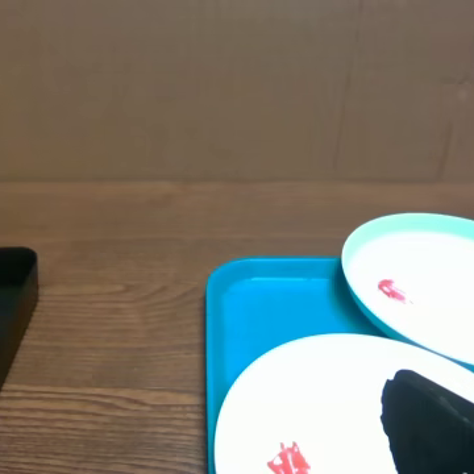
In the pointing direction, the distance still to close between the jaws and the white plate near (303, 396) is 139 mm.
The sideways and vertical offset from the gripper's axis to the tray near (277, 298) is 88 mm right and 142 mm down.
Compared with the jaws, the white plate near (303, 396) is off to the right.
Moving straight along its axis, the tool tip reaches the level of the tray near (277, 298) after 246 mm.
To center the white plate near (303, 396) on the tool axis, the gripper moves 84 mm right and 148 mm down.
